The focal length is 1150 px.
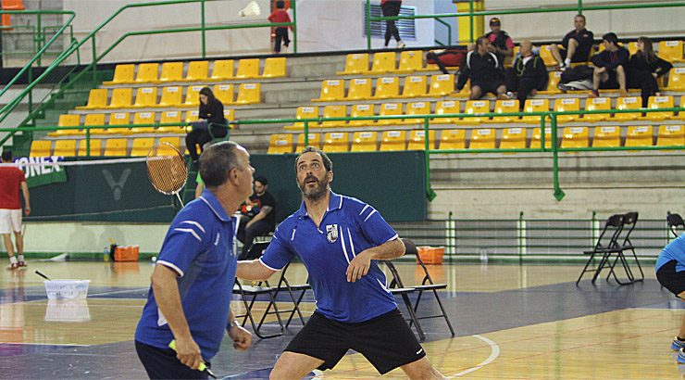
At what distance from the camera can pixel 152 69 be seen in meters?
29.9

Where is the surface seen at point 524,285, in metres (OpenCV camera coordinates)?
(2.84, 1.48, 17.88)

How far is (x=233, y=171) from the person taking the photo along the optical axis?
5359 mm

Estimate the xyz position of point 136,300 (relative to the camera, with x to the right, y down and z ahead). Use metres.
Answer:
(-2.94, 1.58, 16.36)

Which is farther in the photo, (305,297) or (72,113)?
(72,113)

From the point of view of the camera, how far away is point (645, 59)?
2344 centimetres

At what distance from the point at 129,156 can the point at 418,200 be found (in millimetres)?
6922

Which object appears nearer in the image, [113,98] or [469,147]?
[469,147]

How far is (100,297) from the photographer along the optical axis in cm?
1700

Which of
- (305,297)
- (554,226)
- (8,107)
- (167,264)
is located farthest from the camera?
(8,107)

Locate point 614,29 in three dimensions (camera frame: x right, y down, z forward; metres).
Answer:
(6.34, -3.75, 26.73)

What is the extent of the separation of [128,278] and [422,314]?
7.85 meters

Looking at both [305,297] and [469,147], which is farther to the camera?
[469,147]

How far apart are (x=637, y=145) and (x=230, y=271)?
18.1 m

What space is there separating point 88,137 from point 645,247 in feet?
40.4

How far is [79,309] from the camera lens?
50.9 feet

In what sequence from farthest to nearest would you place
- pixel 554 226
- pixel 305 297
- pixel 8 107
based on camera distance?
pixel 8 107 → pixel 554 226 → pixel 305 297

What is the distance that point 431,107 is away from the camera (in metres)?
25.2

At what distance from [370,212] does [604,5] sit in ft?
66.6

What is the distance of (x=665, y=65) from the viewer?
23594mm

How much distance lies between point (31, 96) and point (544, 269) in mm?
14598

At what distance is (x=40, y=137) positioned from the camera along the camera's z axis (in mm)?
28375

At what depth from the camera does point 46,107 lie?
96.5ft
